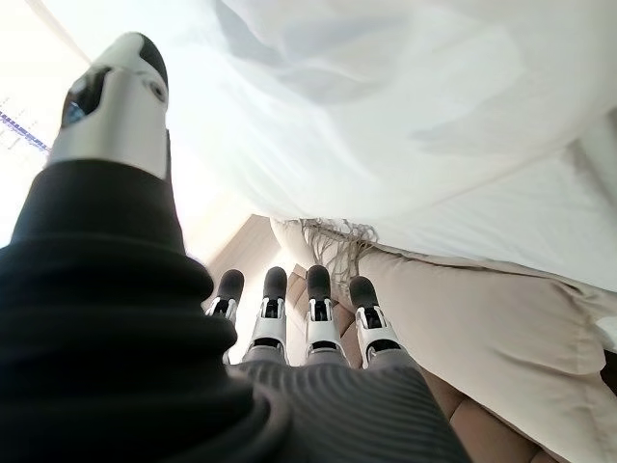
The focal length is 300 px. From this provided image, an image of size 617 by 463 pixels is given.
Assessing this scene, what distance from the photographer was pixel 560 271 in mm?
445

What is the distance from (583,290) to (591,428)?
0.821ft

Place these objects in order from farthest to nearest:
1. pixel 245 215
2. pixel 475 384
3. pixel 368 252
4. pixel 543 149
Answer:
pixel 245 215, pixel 368 252, pixel 475 384, pixel 543 149

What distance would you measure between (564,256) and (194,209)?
316.1 cm

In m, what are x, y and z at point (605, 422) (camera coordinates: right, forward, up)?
(0.505, 0.484, -0.335)

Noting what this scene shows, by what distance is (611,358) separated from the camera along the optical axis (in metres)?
0.488

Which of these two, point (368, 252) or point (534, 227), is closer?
point (534, 227)

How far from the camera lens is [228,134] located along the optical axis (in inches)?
23.71

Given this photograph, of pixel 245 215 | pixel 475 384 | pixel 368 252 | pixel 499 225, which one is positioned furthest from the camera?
pixel 245 215

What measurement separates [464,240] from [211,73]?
504mm

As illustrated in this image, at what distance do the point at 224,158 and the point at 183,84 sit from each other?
0.740ft

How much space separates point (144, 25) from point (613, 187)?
0.606 meters

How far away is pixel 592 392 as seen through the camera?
1.621 feet

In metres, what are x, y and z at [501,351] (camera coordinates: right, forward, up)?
(0.375, 0.547, -0.246)

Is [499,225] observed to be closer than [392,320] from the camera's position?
Yes

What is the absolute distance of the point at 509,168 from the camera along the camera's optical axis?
34.9 cm

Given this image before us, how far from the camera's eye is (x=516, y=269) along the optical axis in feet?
1.663

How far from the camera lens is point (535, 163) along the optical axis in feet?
1.092

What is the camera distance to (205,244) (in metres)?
3.366

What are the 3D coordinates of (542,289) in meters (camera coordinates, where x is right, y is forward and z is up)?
(0.392, 0.480, -0.120)

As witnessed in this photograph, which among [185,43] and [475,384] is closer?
[185,43]

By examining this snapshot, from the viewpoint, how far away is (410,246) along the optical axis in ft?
2.424

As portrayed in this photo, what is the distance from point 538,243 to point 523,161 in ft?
0.532
